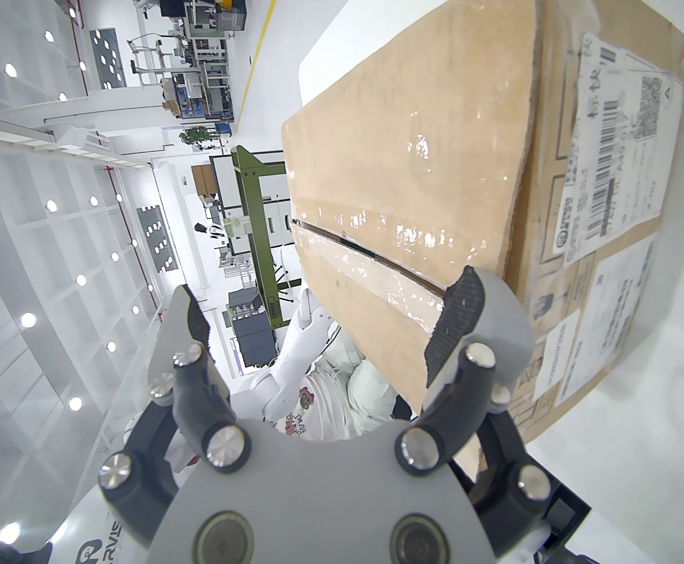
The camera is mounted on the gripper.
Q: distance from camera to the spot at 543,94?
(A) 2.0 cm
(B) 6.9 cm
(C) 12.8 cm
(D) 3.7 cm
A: (B) 6.9 cm
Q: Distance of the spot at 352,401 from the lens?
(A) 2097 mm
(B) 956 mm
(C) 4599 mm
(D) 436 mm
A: (B) 956 mm
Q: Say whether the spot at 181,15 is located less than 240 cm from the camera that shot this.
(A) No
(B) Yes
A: (A) No
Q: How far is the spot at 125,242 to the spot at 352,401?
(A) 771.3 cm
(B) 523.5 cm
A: (A) 771.3 cm
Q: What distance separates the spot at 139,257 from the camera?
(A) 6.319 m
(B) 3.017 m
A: (A) 6.319 m
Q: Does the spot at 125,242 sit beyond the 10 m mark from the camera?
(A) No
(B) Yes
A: (A) No
